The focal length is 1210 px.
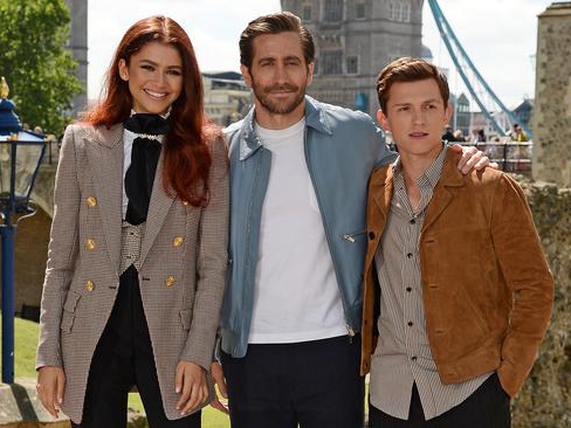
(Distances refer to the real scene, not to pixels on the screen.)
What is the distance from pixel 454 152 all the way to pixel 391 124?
0.22m

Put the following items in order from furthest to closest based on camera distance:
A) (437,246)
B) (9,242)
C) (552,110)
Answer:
(552,110)
(9,242)
(437,246)

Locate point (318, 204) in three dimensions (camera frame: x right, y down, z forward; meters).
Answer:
(0.10, -0.03, 3.80)

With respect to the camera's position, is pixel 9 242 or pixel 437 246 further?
pixel 9 242

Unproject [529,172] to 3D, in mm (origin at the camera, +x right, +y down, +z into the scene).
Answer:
(4477, -763, 22275)

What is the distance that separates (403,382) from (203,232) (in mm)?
777

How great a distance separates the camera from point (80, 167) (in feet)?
12.5

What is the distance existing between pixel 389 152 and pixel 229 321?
0.78 m

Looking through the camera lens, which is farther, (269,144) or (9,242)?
(9,242)

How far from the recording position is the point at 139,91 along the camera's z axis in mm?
3835

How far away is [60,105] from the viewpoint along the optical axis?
42.1 metres

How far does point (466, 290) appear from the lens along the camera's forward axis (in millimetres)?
3675

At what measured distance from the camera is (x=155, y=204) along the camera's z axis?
3.75 metres

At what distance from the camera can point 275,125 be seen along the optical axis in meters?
3.94

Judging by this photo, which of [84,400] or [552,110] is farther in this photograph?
[552,110]

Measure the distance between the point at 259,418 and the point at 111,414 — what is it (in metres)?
0.47

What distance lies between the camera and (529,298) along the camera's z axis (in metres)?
3.64

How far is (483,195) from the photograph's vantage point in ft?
12.0

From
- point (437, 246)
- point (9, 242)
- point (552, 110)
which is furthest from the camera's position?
point (552, 110)

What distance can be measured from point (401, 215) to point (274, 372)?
635 millimetres

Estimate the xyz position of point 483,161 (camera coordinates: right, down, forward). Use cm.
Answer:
(61, -16, 374)

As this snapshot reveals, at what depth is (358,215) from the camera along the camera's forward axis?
3843 millimetres

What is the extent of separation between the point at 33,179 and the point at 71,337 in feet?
19.5
